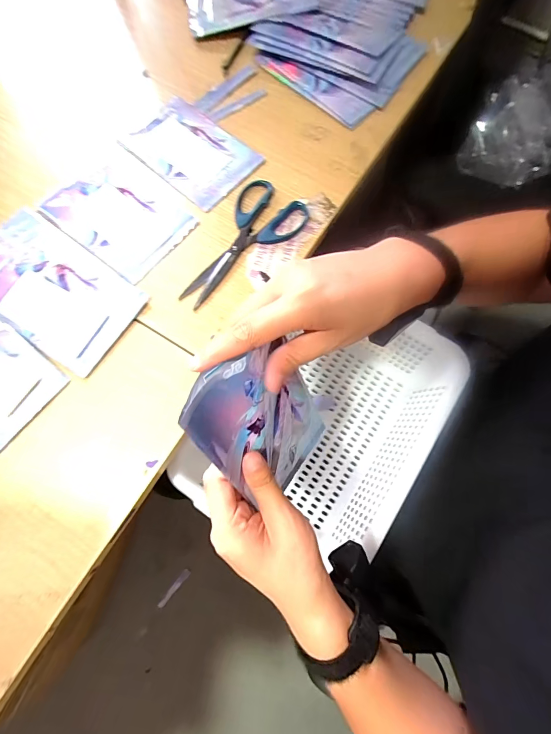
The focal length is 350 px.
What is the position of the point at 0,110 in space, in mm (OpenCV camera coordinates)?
(-404, -378, 511)

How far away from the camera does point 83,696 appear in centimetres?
88.5

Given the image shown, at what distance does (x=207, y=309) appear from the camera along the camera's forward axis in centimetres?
42.1

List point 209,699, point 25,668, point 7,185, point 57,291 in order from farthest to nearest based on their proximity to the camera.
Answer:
point 209,699, point 7,185, point 57,291, point 25,668

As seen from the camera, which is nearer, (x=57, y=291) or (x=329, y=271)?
(x=329, y=271)

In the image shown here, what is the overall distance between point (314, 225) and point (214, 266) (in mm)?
144

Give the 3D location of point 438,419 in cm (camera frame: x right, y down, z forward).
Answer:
(20.2, 6.5, 43.0)

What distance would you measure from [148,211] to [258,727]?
1.256 m

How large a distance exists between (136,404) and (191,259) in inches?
7.58

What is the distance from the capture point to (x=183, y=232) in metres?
0.454

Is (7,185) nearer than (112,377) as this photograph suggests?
No

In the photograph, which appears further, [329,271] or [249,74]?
[249,74]

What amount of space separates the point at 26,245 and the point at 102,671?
3.509ft

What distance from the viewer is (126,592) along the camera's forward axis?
1003 mm

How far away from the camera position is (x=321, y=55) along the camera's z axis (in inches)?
20.25

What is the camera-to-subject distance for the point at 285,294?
240 mm

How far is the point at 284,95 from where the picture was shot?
521 millimetres

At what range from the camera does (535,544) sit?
0.230m

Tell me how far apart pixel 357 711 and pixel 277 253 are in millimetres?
459

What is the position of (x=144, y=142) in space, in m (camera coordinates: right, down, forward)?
(-0.183, -0.313, 0.485)

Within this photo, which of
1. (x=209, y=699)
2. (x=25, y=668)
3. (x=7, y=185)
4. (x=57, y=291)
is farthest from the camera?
(x=209, y=699)

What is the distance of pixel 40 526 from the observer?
35.4cm

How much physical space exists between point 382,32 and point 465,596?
0.729 m
